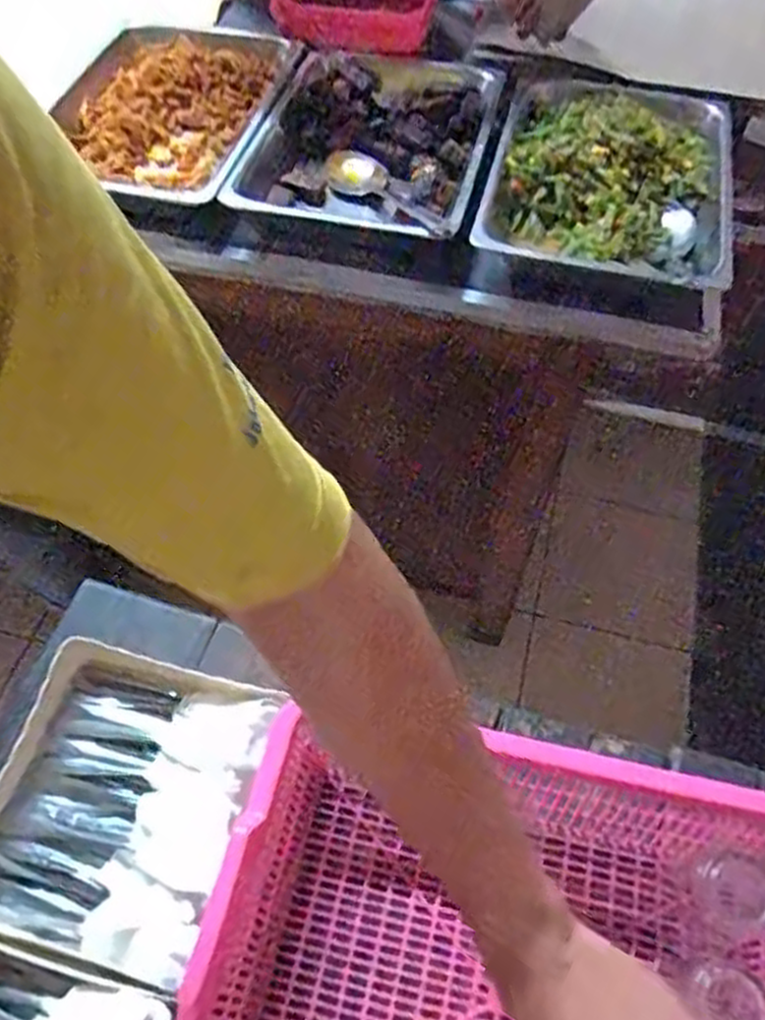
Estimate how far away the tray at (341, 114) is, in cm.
95.3
